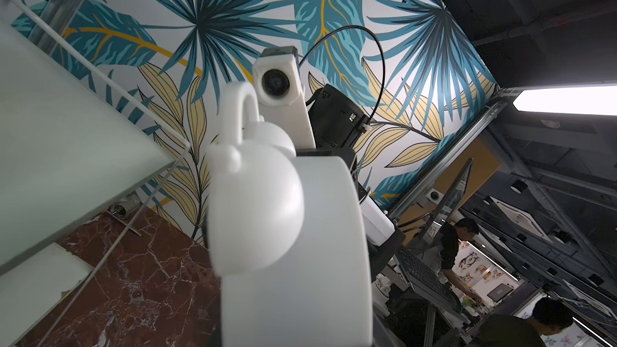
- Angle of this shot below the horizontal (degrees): 8
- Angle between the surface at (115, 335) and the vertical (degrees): 90
